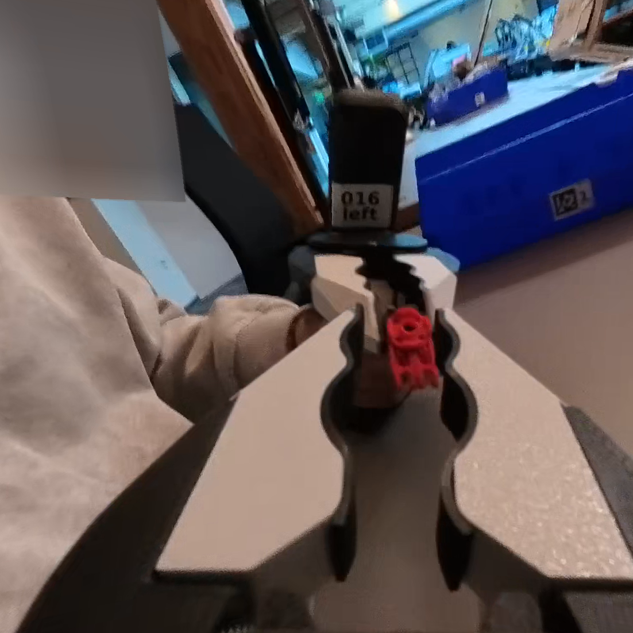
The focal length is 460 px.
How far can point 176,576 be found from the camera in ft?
0.213

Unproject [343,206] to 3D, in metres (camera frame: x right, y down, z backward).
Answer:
(0.021, -0.068, -0.304)

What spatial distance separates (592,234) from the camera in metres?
0.413

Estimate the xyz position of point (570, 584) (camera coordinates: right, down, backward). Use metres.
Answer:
(0.034, 0.036, -0.054)

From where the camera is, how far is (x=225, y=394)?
385 mm

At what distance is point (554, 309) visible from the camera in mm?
331

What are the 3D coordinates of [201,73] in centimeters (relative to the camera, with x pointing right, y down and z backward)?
(-37.6, -85.3, -184.5)

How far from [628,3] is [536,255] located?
4.941 meters

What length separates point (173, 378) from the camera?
16.07 inches

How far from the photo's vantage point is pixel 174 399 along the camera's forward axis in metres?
0.406

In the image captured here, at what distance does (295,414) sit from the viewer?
0.092 meters

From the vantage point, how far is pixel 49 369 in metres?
0.291

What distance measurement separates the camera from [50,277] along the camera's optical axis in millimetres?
338
